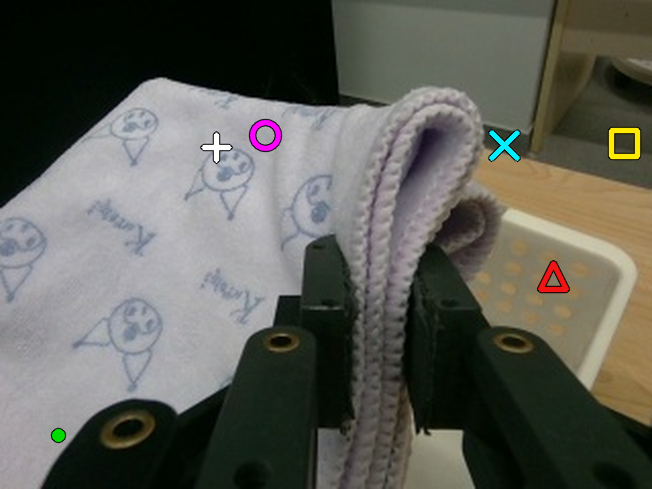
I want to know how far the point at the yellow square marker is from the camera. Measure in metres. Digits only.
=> 1.314
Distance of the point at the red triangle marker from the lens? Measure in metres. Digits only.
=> 0.223
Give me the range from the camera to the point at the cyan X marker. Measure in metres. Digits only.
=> 1.390
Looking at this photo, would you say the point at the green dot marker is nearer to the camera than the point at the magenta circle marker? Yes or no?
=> Yes.
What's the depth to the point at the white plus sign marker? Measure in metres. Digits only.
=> 0.155
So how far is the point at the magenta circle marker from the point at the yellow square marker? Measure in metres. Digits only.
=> 1.509
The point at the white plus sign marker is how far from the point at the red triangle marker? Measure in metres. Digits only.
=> 0.175
